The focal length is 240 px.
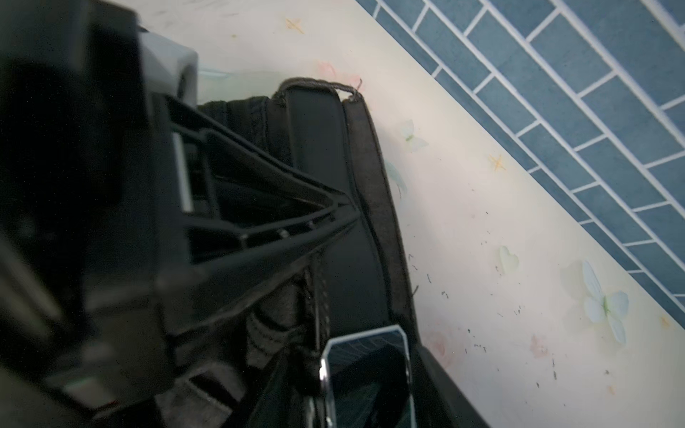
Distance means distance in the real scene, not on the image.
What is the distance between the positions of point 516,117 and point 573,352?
1.002 feet

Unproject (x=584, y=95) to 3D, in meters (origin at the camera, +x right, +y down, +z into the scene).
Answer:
(0.293, -0.138, 0.289)

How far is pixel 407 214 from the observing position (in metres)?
0.282

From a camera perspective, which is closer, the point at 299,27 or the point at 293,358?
the point at 293,358

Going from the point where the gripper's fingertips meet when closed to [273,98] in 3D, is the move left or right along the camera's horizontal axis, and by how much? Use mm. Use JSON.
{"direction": "left", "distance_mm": 50}

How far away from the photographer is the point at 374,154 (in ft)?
0.522

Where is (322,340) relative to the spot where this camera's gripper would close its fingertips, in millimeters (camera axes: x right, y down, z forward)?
(-10, 0, 12)

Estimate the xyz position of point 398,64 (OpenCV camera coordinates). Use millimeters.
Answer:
(82, -212, 356)

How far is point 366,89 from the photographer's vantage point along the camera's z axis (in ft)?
1.043

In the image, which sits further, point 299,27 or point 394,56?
point 394,56

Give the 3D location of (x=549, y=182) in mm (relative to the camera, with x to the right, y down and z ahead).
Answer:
(325, -52, 377)

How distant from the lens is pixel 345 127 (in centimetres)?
16.2

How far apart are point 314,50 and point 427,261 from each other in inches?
11.04

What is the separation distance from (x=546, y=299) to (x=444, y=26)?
36.9 cm

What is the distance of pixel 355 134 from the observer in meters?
0.165

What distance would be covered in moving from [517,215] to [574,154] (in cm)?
10.7

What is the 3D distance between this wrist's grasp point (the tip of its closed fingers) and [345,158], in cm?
10.3

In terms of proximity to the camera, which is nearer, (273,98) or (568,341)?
(273,98)

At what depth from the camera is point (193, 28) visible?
25.6 cm

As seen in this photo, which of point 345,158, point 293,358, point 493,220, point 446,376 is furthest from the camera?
point 493,220

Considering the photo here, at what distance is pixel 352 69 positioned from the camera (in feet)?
1.049

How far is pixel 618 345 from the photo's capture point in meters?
0.346

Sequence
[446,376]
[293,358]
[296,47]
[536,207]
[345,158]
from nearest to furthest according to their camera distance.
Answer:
1. [446,376]
2. [293,358]
3. [345,158]
4. [296,47]
5. [536,207]

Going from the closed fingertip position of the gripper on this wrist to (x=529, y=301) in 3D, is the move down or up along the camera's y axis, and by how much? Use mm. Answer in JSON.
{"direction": "down", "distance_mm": 50}

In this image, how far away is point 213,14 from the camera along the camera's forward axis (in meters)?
0.269

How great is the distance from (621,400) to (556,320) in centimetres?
13.4

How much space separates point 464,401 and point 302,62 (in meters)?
0.329
